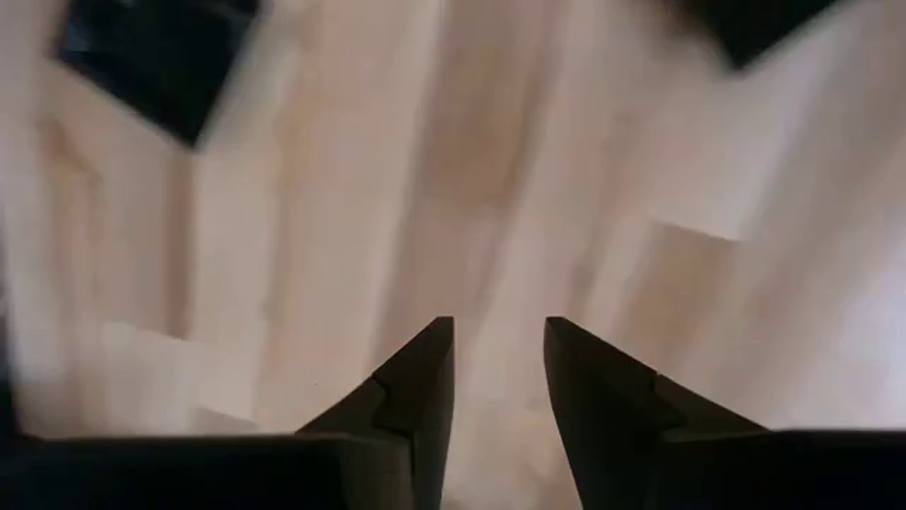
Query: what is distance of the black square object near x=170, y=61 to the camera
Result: 16.6 cm.
